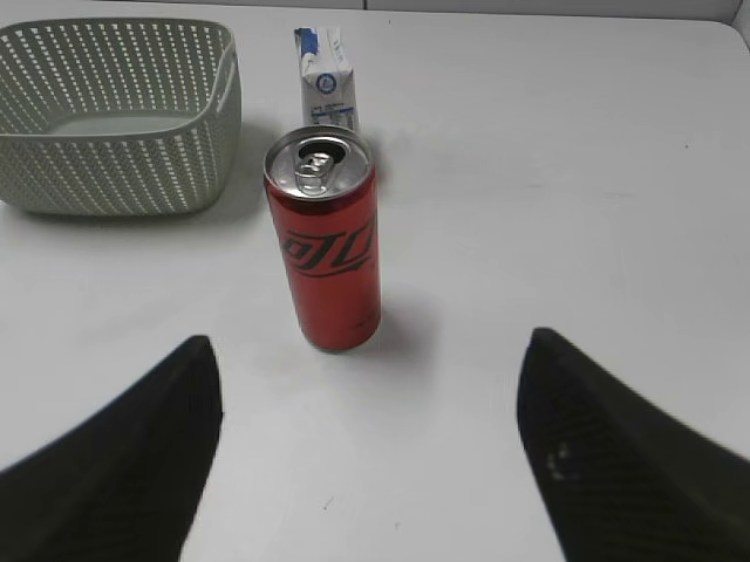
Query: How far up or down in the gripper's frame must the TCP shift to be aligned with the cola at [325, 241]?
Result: down by 3.4cm
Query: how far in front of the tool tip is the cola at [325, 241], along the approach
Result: 15.7cm
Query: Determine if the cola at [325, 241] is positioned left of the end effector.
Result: yes
